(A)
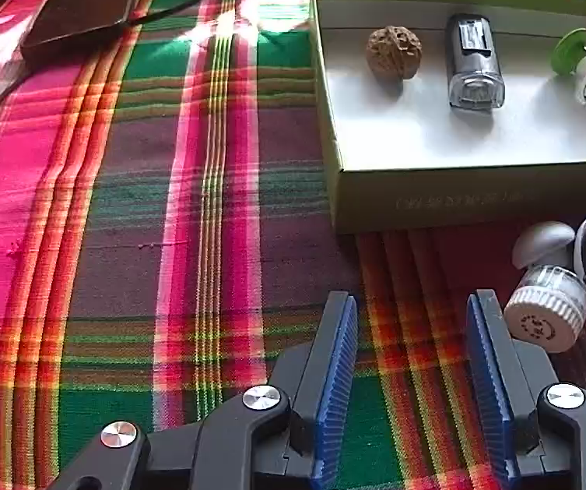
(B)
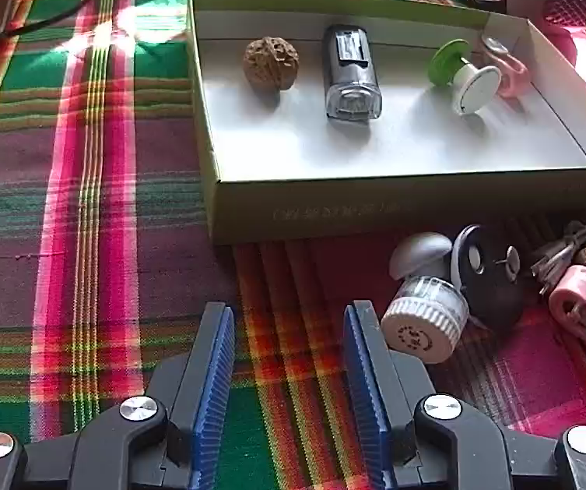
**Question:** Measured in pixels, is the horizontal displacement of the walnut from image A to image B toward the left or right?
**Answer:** left

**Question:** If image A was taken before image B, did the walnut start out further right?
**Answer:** yes

